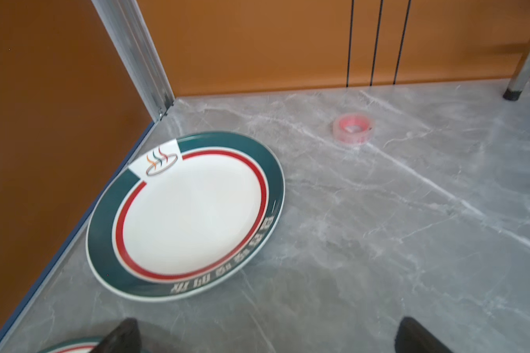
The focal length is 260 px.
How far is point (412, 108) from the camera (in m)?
0.348
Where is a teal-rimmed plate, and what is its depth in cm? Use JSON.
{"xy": [186, 215], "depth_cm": 27.9}
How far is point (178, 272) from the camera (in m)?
0.232
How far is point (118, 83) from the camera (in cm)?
42.0
